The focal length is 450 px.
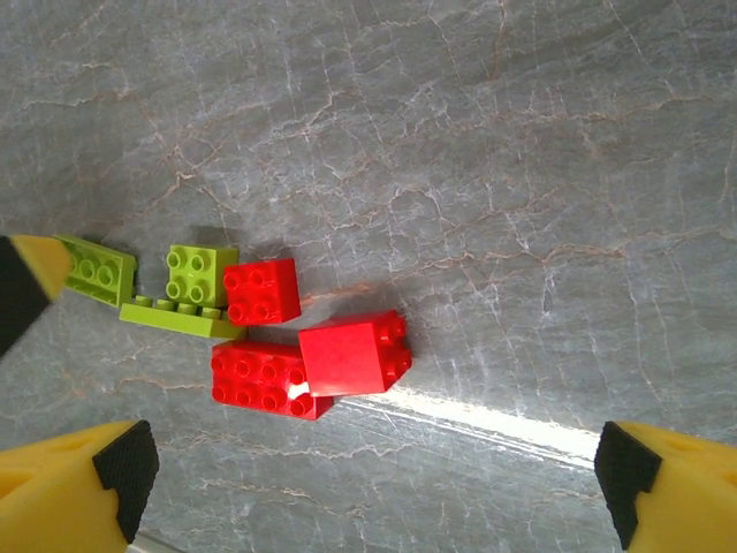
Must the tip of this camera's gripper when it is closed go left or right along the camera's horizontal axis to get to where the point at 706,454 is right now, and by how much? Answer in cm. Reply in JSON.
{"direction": "right", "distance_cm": 5.5}

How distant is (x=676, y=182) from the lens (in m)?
0.174

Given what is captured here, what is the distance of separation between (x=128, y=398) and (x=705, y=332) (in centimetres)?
32.4

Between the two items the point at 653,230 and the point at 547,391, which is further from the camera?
the point at 547,391

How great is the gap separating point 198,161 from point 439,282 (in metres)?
0.154

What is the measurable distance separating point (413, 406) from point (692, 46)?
190 millimetres

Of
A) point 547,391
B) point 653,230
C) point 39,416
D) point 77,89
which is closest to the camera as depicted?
point 653,230

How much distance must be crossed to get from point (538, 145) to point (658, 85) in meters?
0.048

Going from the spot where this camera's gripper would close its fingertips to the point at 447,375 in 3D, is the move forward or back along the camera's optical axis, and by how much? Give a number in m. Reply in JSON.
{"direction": "forward", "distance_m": 0.122}

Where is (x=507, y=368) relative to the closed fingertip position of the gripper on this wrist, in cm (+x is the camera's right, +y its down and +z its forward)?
(6.1, 0.8, 11.2)

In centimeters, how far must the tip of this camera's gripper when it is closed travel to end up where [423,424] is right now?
13.7

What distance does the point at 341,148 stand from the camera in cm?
22.4

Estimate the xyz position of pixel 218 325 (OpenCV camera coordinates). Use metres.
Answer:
(-0.080, 0.027, 0.231)

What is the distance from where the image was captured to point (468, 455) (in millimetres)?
216

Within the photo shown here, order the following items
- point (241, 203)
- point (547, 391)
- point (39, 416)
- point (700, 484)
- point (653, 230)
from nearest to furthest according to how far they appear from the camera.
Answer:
1. point (700, 484)
2. point (653, 230)
3. point (547, 391)
4. point (241, 203)
5. point (39, 416)

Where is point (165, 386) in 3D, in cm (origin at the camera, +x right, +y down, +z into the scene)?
(-13.2, 7.2, 28.4)

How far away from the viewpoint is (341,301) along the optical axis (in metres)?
0.232

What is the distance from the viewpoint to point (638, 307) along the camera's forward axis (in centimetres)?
18.3

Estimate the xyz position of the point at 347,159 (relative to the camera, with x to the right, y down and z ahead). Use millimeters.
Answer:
(-13, -56, 223)

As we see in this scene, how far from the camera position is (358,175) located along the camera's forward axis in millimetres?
222

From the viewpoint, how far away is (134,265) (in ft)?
0.909

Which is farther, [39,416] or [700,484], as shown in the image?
[39,416]

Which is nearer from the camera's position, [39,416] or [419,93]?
[419,93]

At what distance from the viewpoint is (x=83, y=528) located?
2.84 inches

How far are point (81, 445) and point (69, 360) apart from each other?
290mm

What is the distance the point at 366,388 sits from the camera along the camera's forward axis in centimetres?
19.7

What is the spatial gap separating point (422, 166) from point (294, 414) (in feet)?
0.446
